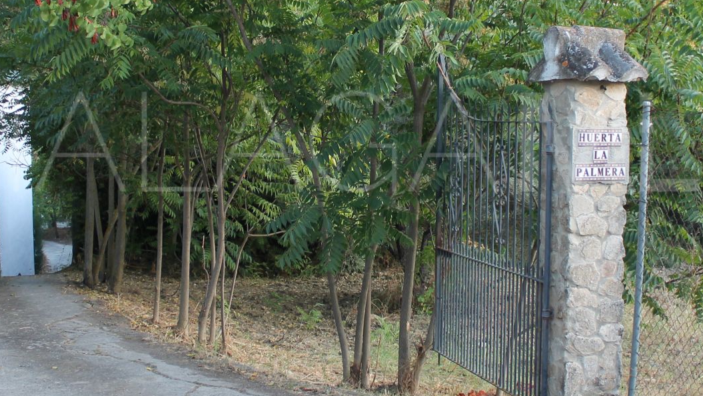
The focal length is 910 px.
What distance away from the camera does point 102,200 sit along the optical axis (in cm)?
2025

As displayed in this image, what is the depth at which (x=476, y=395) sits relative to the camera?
8.99 metres

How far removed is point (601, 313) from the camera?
624 centimetres

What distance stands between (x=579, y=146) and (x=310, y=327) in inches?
436

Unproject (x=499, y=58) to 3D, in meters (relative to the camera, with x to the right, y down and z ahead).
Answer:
(1.34, -1.26, 8.19)

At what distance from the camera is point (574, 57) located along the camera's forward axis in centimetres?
610

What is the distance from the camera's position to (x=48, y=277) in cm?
2023

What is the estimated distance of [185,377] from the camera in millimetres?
9322

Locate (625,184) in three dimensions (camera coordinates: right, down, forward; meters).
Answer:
(1.88, -0.10, 6.30)

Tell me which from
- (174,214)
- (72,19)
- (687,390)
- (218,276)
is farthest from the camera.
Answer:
(174,214)

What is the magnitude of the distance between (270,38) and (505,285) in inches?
154

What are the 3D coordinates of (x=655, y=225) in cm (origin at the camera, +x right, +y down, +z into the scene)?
(269, 24, 813)

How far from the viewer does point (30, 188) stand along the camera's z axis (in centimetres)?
2082

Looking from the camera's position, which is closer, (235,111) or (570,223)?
(570,223)

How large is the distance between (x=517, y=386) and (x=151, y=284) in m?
14.0

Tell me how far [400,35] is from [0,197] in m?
21.6

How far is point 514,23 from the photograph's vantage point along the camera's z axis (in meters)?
8.65

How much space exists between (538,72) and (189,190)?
7636 mm

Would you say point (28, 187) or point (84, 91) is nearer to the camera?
point (84, 91)

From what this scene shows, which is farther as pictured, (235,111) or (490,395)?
(235,111)

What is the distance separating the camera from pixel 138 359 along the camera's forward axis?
10.5 metres

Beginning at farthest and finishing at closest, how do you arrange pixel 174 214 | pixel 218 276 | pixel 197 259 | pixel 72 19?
pixel 197 259 > pixel 174 214 > pixel 218 276 > pixel 72 19

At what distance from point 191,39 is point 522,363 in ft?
15.8
